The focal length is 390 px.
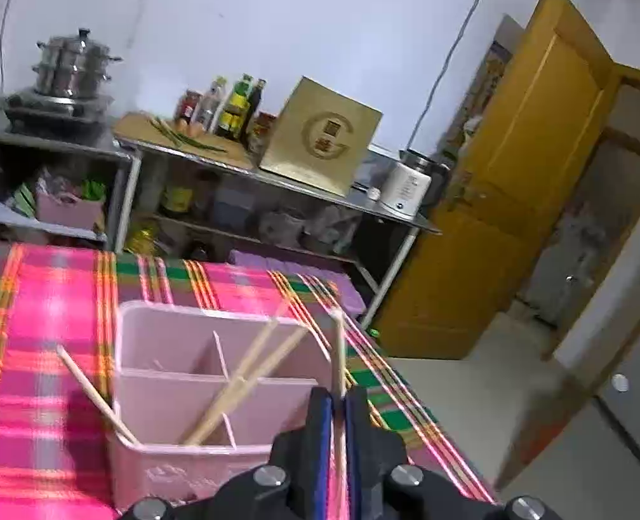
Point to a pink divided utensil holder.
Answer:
[214, 369]

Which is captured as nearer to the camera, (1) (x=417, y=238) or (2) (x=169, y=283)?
(2) (x=169, y=283)

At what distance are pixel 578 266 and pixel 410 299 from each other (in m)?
3.036

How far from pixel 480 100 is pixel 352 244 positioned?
0.918 m

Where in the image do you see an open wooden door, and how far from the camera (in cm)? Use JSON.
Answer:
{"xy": [519, 179], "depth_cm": 159.0}

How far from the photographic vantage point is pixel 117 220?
1.065 m

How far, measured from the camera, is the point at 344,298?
155.9cm

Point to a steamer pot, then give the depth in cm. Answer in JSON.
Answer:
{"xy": [75, 65], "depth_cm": 90.2}

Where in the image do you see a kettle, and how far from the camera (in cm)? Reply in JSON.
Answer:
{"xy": [408, 185], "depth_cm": 133.8}

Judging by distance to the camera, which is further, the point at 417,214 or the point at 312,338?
the point at 417,214

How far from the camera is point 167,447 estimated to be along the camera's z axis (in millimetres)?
189

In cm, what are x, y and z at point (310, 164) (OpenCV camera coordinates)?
(-3.2, -30.0, 120.7)

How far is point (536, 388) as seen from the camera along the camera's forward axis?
2274 millimetres

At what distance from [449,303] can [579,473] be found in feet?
3.484

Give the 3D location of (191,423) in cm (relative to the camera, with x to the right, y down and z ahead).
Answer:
(-9.0, 11.1, 24.2)

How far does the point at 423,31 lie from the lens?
4.864 ft

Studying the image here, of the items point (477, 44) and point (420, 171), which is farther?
point (477, 44)

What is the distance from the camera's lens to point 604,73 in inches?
55.59

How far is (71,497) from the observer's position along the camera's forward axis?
21.0cm

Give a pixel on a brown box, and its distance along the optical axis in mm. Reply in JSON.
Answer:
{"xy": [322, 134], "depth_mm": 1154}

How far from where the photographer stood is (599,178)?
2.962m

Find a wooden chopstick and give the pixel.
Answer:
(338,350)

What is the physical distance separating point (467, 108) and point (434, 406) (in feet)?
4.749
